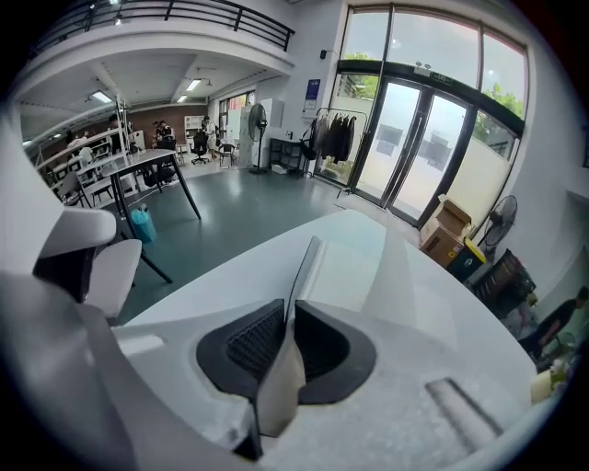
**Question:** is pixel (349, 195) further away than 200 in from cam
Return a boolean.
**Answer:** false

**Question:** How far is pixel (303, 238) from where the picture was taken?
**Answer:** approximately 270 mm

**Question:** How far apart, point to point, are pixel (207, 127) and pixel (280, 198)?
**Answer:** approximately 4546 mm

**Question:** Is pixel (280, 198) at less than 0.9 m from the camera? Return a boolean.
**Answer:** false

